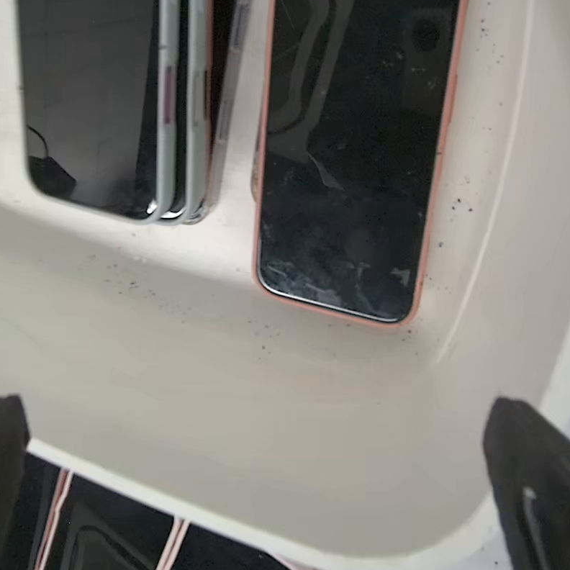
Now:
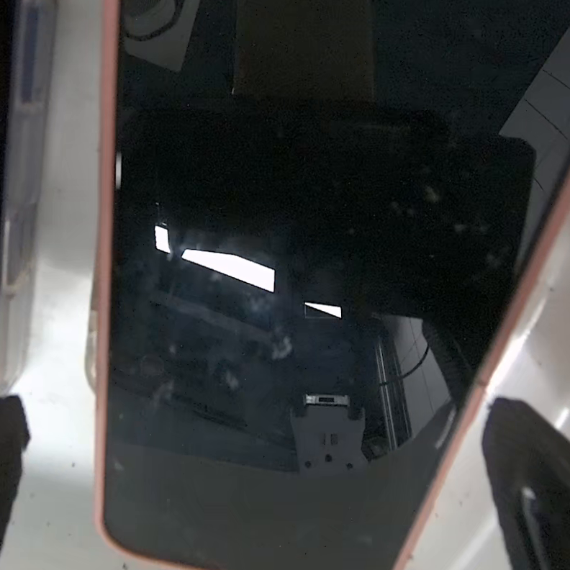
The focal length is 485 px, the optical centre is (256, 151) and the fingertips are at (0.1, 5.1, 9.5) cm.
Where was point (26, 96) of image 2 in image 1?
[235, 45]
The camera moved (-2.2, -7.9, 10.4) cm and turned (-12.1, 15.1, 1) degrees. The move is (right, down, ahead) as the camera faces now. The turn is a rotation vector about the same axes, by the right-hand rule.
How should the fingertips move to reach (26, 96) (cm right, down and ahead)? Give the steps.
Match in image 1: (235, 45)
Lens distortion: small, but non-square pixels can throw off triangulation
Depth by eye ~ 10.0 cm
Right of the camera = (x - centre x) * depth / focal length = (26 - 256) * 10.0 / 485 = -4.7 cm
Down from the camera = (y - centre y) * depth / focal length = (96 - 151) * 10.0 / 485 = -1.1 cm
From the fingertips = (right, down, depth) - fingertips = (-4.7, -1.1, 10.0) - (0.1, 5.1, 9.5) = (-4.8, -6.2, 0.5) cm
Would closing now pinch that exact spot? no
